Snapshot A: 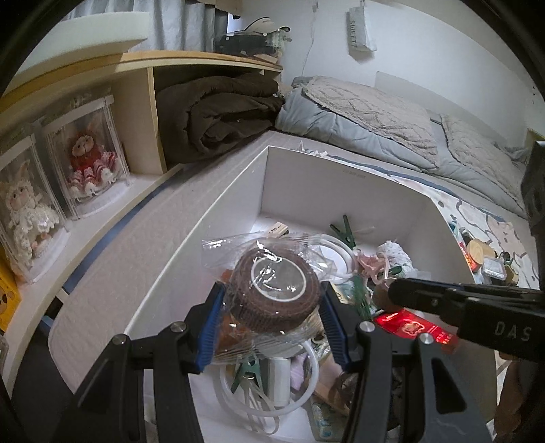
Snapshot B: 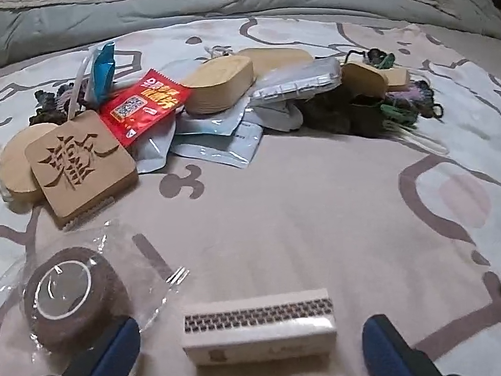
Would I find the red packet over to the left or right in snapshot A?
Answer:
right
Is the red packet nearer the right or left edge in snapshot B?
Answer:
left
